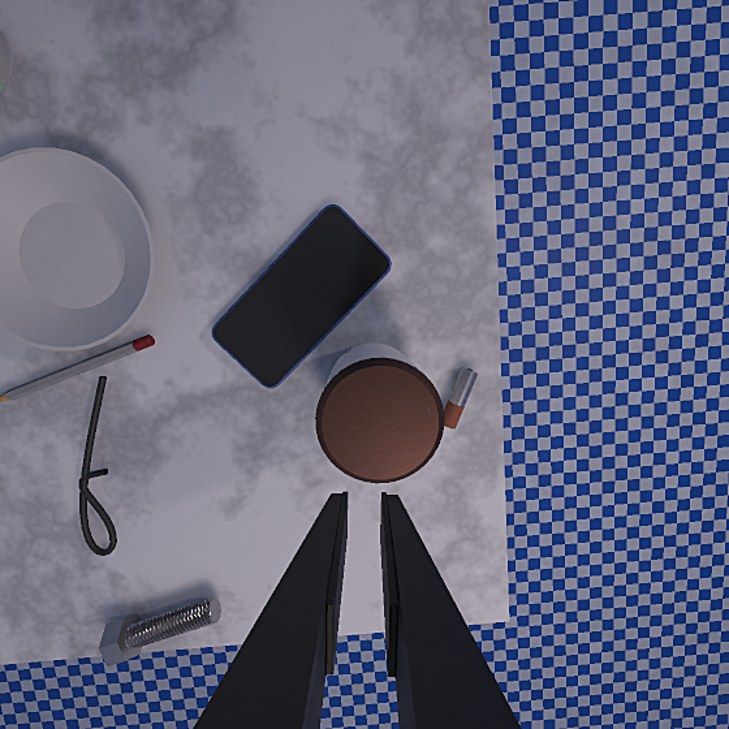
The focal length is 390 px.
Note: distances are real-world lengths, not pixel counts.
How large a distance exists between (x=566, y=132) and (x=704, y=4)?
0.438 m

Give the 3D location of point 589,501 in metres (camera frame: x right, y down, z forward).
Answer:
(0.650, 0.398, 1.142)

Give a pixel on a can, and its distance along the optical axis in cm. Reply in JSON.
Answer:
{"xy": [379, 415], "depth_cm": 22.1}

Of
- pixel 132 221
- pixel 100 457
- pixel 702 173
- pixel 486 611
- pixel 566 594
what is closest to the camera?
pixel 132 221

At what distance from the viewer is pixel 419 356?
0.328m

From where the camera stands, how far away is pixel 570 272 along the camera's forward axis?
1054 millimetres

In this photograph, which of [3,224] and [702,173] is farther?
[702,173]

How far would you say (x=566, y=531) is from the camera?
45.43 inches

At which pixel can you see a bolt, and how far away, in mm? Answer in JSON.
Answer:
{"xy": [143, 632], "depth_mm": 333}

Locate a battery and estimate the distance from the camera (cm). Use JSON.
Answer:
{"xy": [458, 397], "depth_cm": 31.9}

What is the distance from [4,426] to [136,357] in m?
0.127

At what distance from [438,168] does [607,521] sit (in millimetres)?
1228

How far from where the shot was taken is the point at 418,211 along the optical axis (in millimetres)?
312

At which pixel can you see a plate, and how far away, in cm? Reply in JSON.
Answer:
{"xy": [69, 250], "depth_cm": 30.8}

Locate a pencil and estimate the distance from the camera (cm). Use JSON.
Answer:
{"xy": [78, 369], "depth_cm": 31.6}

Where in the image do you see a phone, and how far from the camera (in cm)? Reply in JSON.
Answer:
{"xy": [302, 297], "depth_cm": 31.2}

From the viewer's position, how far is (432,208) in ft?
1.025

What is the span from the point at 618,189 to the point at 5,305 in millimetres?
1254

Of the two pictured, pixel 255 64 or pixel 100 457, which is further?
pixel 100 457

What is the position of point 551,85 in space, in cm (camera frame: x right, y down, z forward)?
(46.9, -70.1, 99.1)

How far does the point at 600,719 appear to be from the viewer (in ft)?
4.072

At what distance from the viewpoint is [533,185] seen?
1.022 meters

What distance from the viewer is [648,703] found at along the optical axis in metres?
1.237
